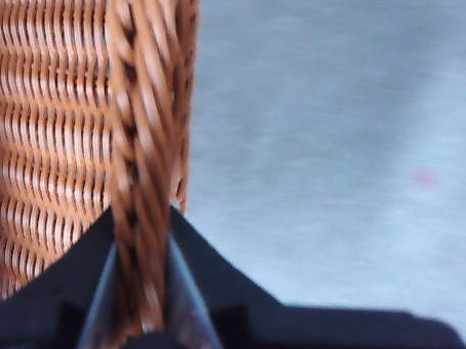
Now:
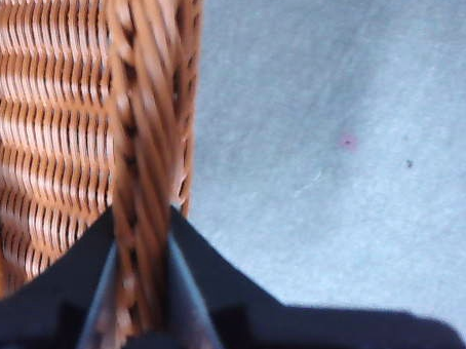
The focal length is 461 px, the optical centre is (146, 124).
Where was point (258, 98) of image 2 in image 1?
[327, 125]
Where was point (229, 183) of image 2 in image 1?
[291, 210]
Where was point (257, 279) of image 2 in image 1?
hidden
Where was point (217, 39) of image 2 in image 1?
[288, 63]
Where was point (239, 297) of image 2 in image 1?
on the gripper
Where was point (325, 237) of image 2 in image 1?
[390, 275]
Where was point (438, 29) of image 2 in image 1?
out of view
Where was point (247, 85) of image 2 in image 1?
[317, 112]
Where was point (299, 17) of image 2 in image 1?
[377, 46]
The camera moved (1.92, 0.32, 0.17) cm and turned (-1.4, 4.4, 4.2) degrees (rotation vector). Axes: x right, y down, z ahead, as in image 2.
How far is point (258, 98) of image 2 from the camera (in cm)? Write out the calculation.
Same point in image 1: (327, 125)
Lens distortion: small
Corrected for the turn = (327, 125) rotated by (1.4, -4.4, -4.2) degrees = (287, 102)
Parallax in x = 287 - 258 = 29 px
Pixels from centre = 287 - 146 = 141 px
Depth = (focal length · move right - pixels from centre · move ahead) / parallax = (461 · 1.92 - 141 · 0.17) / 29 = (885.12 - 23.97) / 29 = 861.15 / 29 = 29.7 cm
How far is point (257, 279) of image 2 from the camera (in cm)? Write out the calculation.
Same point in image 1: hidden, so can't triangulate
Depth by eye ≈ 31.6 cm
